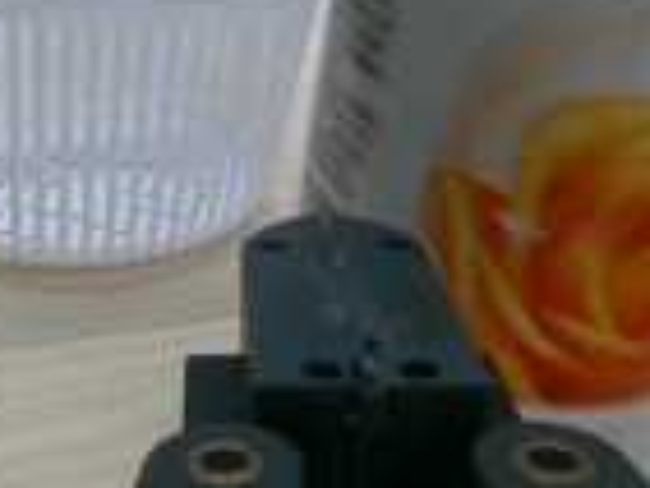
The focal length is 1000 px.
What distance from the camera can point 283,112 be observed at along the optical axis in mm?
316

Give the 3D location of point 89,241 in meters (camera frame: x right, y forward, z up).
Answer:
(-0.070, 0.294, 0.001)

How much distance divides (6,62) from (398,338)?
0.199m

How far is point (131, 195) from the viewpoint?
292 millimetres

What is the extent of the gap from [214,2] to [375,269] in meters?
0.175

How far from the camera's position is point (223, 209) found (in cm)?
31.8

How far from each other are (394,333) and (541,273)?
4.8 centimetres

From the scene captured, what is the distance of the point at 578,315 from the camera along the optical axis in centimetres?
13.2

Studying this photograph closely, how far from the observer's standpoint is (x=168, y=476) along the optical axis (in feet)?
0.226

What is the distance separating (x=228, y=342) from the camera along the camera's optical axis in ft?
0.954

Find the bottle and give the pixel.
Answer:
(624,52)

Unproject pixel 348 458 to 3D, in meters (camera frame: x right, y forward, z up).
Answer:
(0.002, 0.081, -0.017)

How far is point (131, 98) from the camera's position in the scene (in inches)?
10.71

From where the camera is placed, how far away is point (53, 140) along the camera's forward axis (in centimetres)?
27.2
